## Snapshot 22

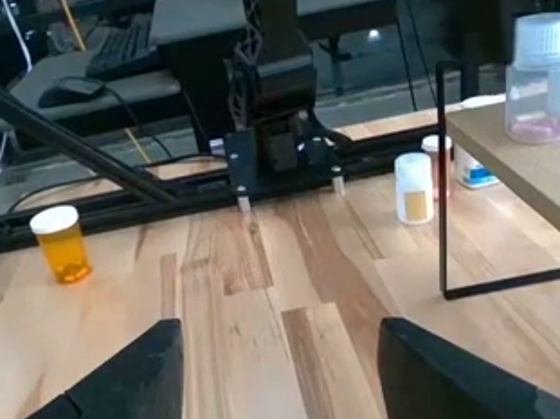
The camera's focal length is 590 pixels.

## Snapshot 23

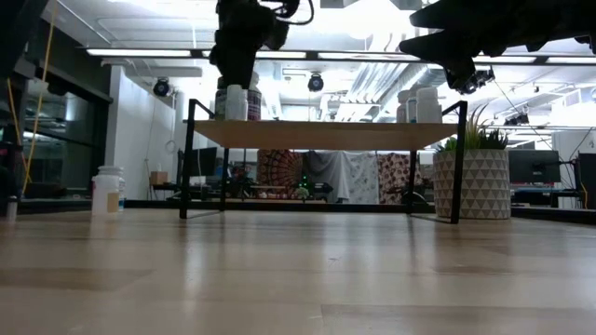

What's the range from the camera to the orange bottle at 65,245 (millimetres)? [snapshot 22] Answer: The camera is 559 mm from the orange bottle at 65,245.
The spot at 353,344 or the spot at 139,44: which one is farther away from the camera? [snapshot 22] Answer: the spot at 139,44
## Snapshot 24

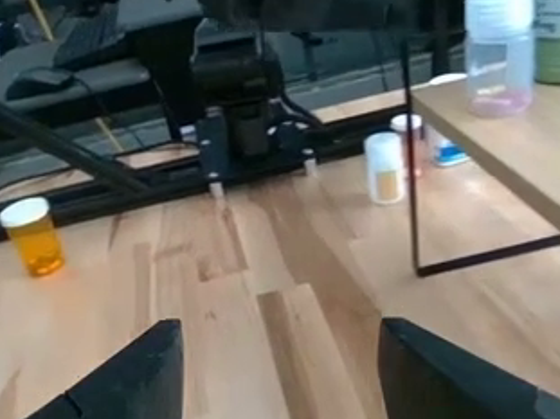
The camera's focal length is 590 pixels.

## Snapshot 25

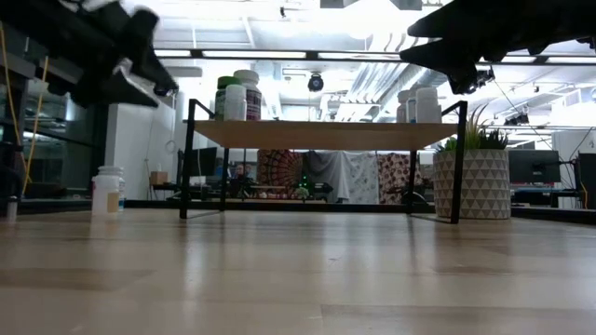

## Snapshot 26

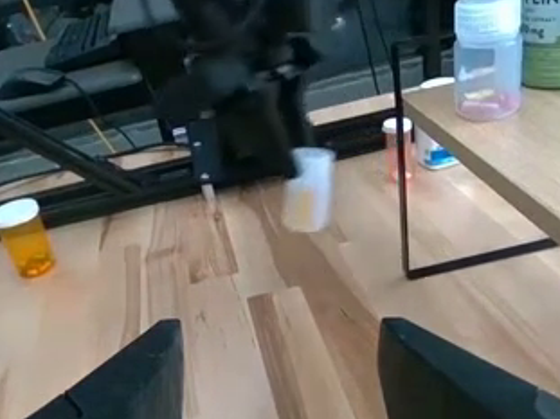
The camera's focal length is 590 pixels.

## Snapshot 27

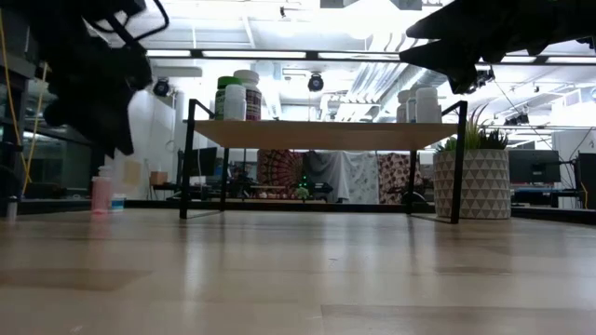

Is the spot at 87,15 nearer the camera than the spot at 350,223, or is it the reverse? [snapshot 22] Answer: Going with the spot at 350,223.
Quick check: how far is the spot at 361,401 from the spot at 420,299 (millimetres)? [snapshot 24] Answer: Straight line: 109 mm.
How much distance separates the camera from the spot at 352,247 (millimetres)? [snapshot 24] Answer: Looks like 518 mm.
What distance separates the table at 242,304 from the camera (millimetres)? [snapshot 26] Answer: Looks like 470 mm.
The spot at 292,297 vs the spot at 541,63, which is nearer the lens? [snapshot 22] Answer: The spot at 541,63 is nearer.
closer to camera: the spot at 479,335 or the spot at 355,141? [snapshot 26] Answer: It looks like the spot at 479,335 is nearer.
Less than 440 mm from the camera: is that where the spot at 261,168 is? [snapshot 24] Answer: Nope.
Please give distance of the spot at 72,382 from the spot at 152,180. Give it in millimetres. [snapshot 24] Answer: ~314 mm
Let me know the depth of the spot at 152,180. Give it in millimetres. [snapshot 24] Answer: 685 mm from the camera.
